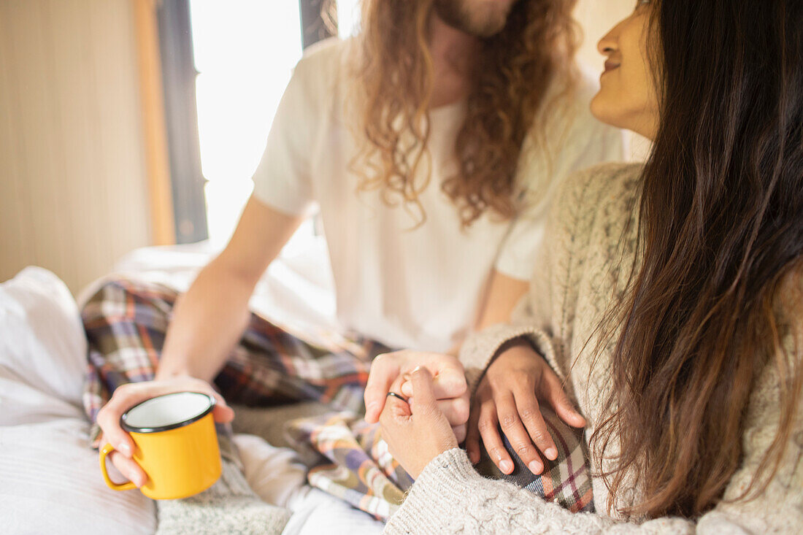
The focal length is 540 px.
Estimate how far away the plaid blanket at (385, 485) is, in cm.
55.2
